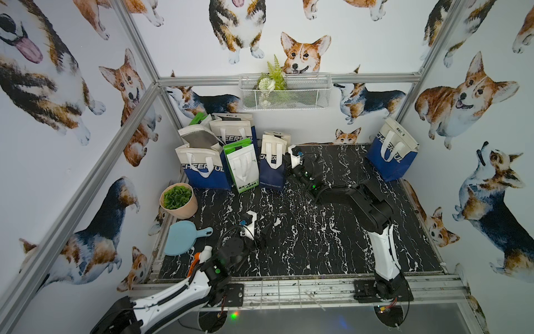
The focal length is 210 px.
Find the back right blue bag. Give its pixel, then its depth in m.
(393, 150), 0.976 m
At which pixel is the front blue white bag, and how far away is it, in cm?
(229, 129), 99.1 cm
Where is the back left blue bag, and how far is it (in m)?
(204, 161), 0.882 m
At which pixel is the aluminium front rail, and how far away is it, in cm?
(260, 292), 76.2 cm
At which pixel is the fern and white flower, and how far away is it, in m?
(274, 80), 0.835 m
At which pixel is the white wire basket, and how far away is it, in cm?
(303, 91), 86.0 cm
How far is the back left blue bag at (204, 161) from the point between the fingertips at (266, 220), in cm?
36.1
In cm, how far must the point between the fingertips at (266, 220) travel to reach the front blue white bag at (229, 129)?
46.9
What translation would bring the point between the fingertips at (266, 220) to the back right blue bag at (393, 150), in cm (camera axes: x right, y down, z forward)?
58.7, -27.6, 18.0
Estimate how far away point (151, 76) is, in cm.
89.8
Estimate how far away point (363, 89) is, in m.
1.021
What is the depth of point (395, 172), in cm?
106.3
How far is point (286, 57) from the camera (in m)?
0.891
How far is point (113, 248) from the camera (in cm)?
68.1
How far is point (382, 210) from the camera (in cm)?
58.0
